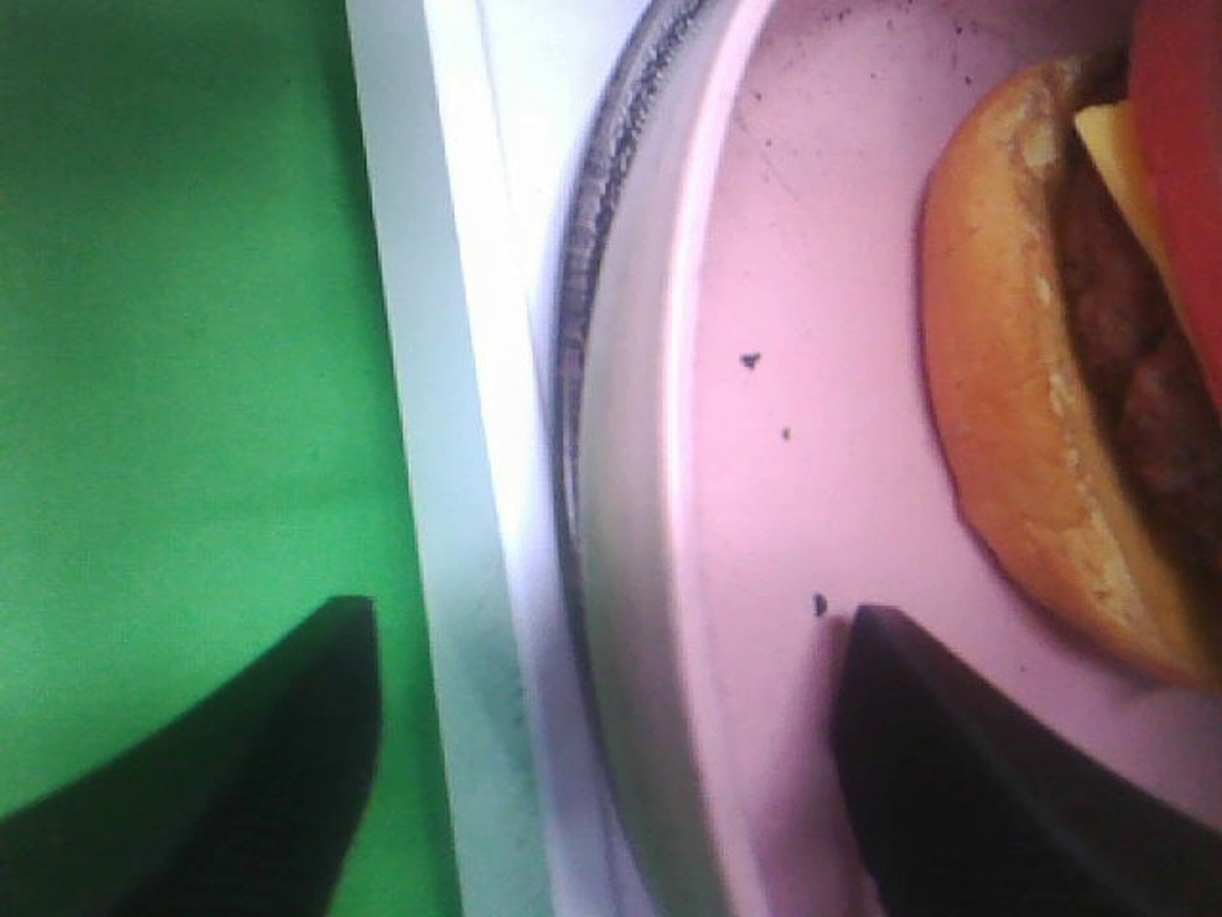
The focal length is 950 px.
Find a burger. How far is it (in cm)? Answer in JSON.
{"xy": [1072, 220], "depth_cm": 12.9}
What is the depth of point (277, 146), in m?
0.149
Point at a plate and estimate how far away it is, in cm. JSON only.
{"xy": [766, 486], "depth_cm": 12.6}
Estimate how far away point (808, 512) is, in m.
0.129
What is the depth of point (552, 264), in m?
0.119
